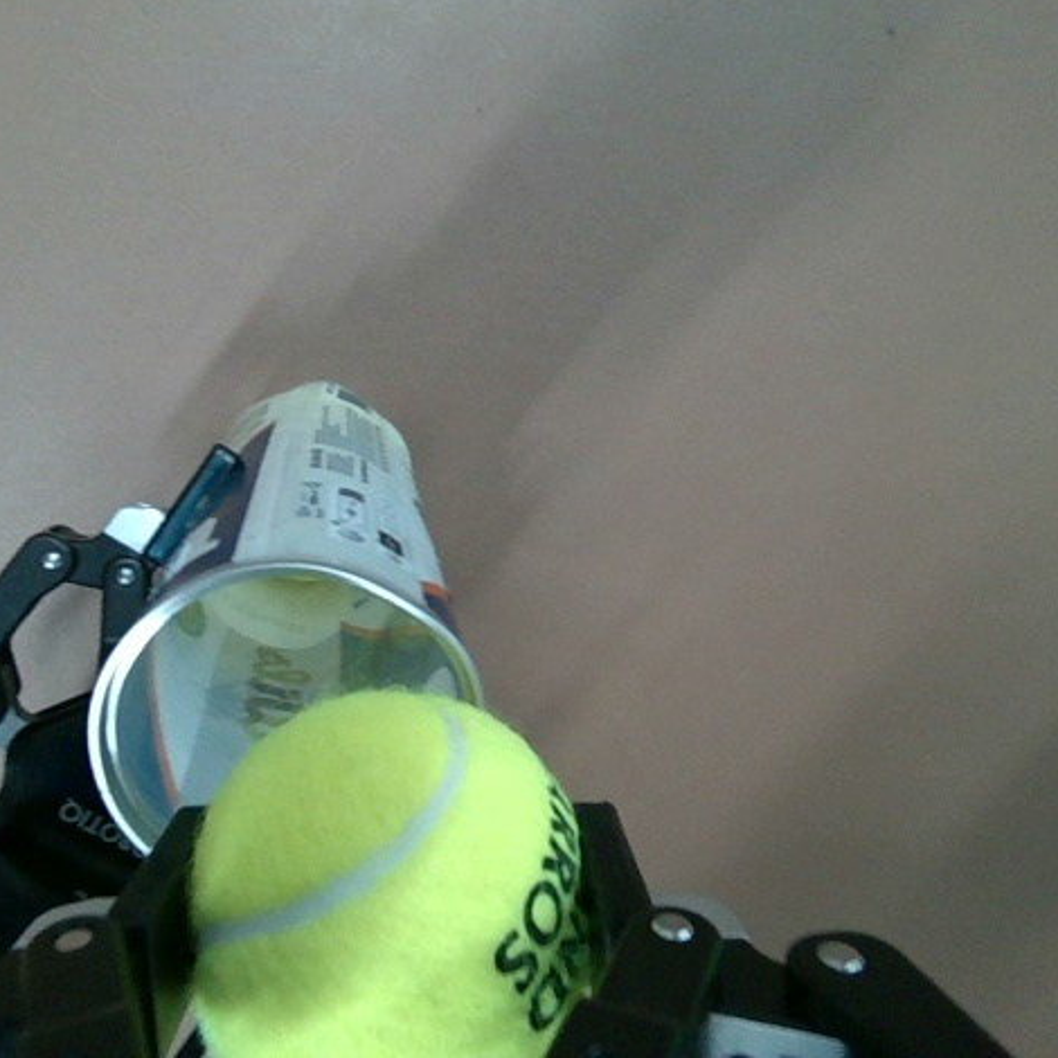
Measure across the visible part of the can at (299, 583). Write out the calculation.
Real size ≈ 8.1 cm
Endpoints: (101, 671), (427, 527)
Size in the image = sqrt((427 - 101)^2 + (671 - 527)^2) = 356 px
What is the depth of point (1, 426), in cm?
33.7
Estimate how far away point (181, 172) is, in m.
0.319
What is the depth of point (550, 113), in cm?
33.1
